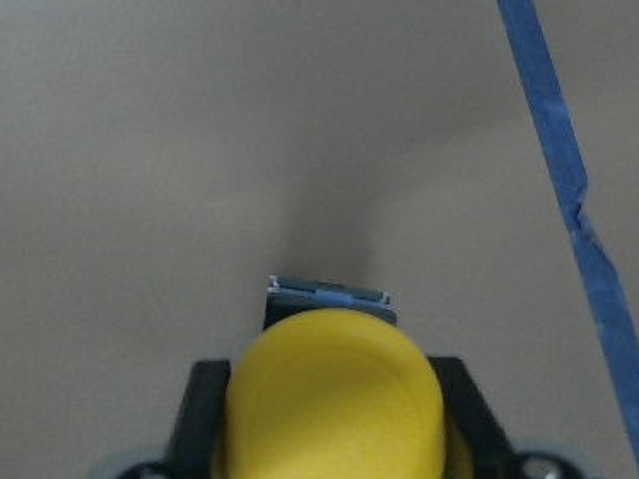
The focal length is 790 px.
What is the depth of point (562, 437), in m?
0.217
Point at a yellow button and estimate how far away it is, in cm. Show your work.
Location: (334, 397)
Edges: (228, 421), (443, 421)
Size in the image = 443 − 228 = 215 px
Real size ≈ 3.8 cm
Depth = focal length × real size ÷ size in the image = 790 × 3.8 ÷ 215 = 14.0 cm
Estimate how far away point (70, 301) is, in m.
0.228
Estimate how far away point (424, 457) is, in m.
0.138
